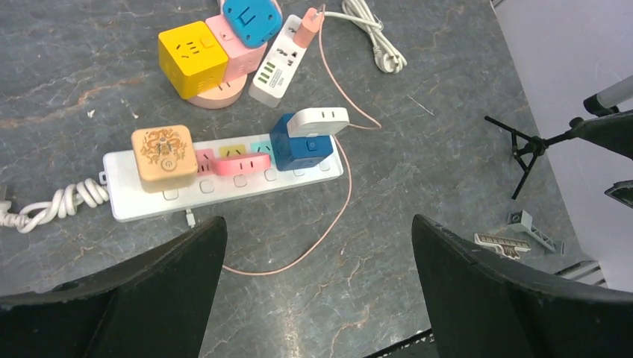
1. Spatially speaking, is the tan cube plug located at (161, 143) on the right-hand side of the gripper?
no
2. To reach the tan cube plug located at (161, 143), which way would the blue cube located at (299, 152) need to slide across the image, right or left?
left
3. If the gripper's fingertips can travel only 14 cm, is the white plug located at (313, 122) within reach?
no
